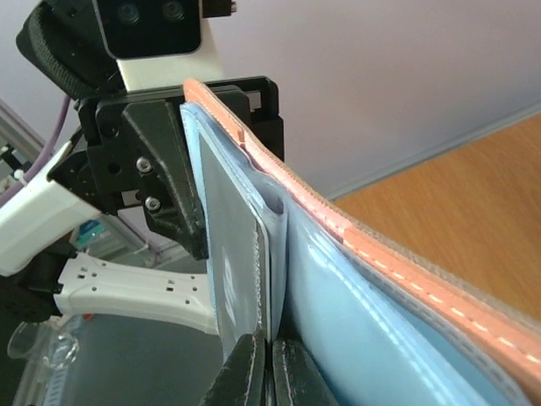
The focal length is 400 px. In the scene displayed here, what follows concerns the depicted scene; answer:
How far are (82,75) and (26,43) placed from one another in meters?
0.04

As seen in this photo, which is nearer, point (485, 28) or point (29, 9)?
point (29, 9)

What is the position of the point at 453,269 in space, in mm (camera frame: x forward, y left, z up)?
(539, -250, -90)

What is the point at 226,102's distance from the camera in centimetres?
18.5

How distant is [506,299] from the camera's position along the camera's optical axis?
48.3 centimetres

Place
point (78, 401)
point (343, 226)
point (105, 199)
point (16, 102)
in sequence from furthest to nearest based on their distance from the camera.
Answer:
point (78, 401) > point (16, 102) > point (105, 199) > point (343, 226)

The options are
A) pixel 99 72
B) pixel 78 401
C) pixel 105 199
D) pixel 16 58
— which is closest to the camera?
pixel 105 199

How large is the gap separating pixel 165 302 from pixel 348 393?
0.42m

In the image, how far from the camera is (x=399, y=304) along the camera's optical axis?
0.223ft

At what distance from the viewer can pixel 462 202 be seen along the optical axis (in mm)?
603

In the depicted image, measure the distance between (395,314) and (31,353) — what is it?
821 millimetres

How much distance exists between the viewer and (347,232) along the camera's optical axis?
0.258ft

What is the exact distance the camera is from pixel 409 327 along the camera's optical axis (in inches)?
2.47

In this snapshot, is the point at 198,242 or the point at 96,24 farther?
the point at 96,24

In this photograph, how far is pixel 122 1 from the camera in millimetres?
156

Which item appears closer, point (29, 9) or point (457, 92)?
point (29, 9)

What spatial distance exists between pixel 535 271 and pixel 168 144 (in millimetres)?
506

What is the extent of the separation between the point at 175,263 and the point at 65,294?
1.212ft

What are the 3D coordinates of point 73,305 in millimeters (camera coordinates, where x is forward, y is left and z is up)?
(449, 227, -118)

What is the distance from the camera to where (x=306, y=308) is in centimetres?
8.7

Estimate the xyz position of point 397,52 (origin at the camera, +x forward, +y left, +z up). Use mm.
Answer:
(629, -199, 237)

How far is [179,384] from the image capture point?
0.60m

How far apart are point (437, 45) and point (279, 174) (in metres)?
0.64
